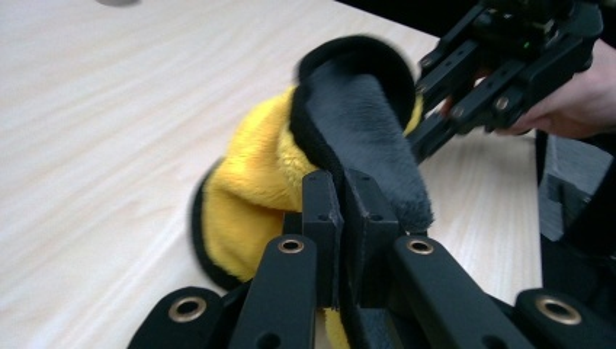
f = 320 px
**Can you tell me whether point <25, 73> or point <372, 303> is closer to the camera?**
Point <372, 303>

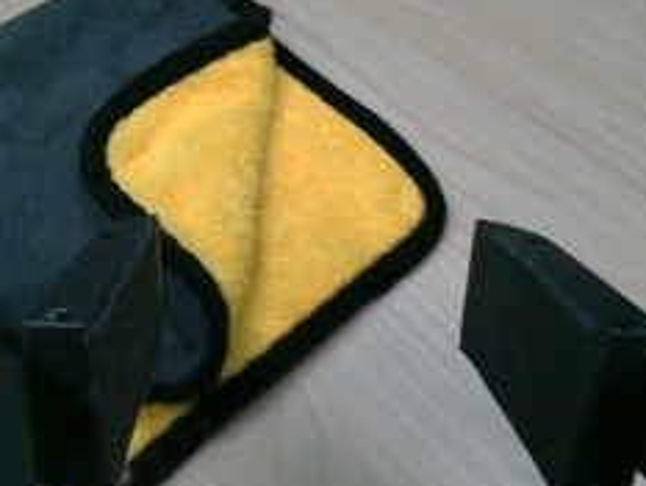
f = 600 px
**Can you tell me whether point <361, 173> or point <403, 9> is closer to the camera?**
Point <361, 173>

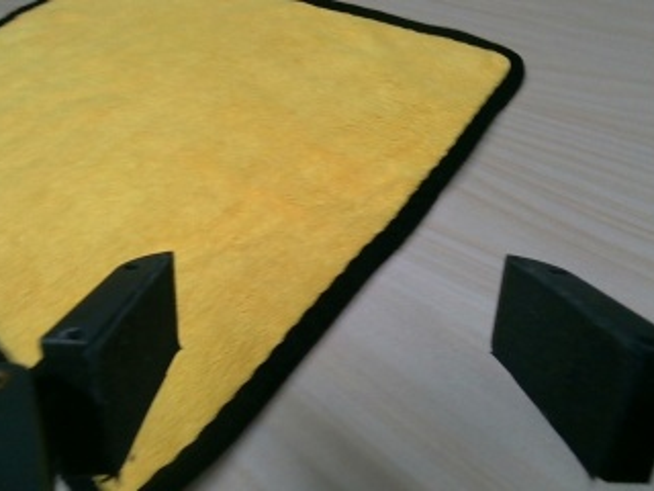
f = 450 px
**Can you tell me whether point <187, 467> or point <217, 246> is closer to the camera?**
Point <187, 467>

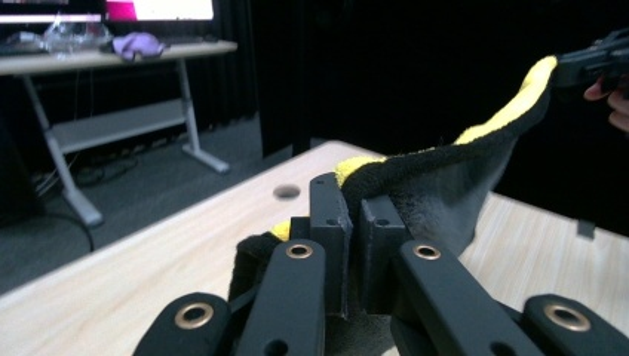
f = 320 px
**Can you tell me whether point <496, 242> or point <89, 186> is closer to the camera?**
Point <496, 242>

